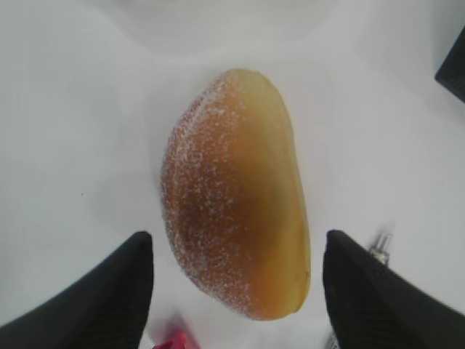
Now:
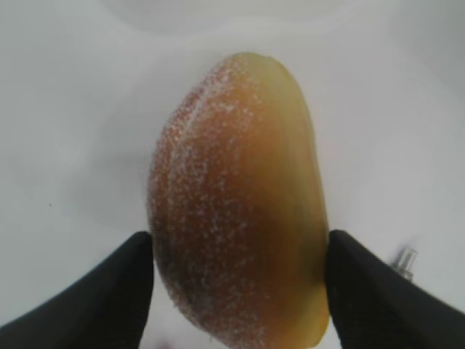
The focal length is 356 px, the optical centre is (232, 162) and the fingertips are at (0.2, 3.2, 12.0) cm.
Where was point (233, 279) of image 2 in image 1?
[223, 242]
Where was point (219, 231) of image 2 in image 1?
[212, 205]
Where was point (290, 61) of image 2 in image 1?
[274, 74]
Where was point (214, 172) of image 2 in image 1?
[208, 160]
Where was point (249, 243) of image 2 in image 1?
[235, 215]
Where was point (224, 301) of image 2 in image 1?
[215, 260]
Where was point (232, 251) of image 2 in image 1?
[222, 220]
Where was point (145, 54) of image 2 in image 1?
[155, 70]
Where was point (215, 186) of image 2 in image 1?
[209, 171]
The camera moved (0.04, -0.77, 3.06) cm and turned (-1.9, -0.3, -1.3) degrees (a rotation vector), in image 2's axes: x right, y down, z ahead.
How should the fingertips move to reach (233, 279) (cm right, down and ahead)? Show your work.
Same point in image 1: (223, 242)
Lens distortion: small
Corrected for the turn = (223, 242) rotated by (1.9, 0.3, 1.3) degrees = (223, 229)
Disparity in y = 229 - 279 = -50 px
Pixels from centre = 229 - 162 = 67 px
Depth = (focal length * move down - pixels from centre * move ahead) / disparity = (356 * (-0.77) - 67 * 3.06) / (-50) = (-274.12 - 205.02) / (-50) = -479.14 / (-50) = 9.6 cm
Right of the camera = (x - centre x) * depth / focal length = (233 - 232) * 9.6 / 356 = 0.0 cm
Down from the camera = (y - centre y) * depth / focal length = (279 - 162) * 9.6 / 356 = 3.2 cm
Offset = (right, down, depth) - fingertips = (0.0, 3.2, 9.6) - (0.2, 3.2, 12.0) = (-0.2, 0.0, -2.4) cm
Would closing now pinch that exact spot? yes
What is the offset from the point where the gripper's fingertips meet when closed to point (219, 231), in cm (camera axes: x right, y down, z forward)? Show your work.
Same point in image 1: (212, 205)
Lens distortion: small
Corrected for the turn = (212, 205) rotated by (1.9, 0.3, 1.3) degrees = (213, 193)
Disparity in y = 193 - 231 = -38 px
Pixels from centre = 193 - 162 = 31 px
Depth = (focal length * move down - pixels from centre * move ahead) / disparity = (356 * (-0.77) - 31 * 3.06) / (-38) = (-274.12 - 94.86) / (-38) = -368.98 / (-38) = 9.7 cm
Right of the camera = (x - centre x) * depth / focal length = (219 - 232) * 9.7 / 356 = -0.4 cm
Down from the camera = (y - centre y) * depth / focal length = (231 - 162) * 9.7 / 356 = 1.9 cm
Offset = (right, down, depth) - fingertips = (-0.4, 1.9, 9.7) - (0.2, 3.2, 12.0) = (-0.6, -1.3, -2.3) cm
Would closing now pinch that exact spot? no
